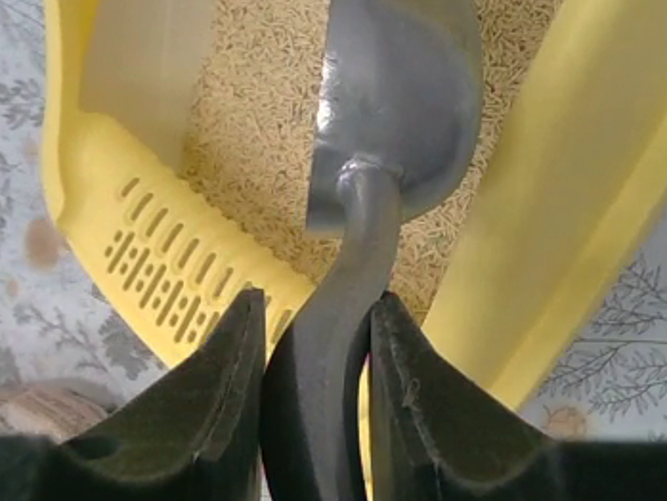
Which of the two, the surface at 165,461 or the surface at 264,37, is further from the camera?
The surface at 264,37 is the more distant one.
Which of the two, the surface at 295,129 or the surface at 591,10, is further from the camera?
The surface at 295,129 is the more distant one.
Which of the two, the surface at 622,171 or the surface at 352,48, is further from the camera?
The surface at 622,171 is the more distant one.
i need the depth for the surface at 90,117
The depth is 14.5 inches.
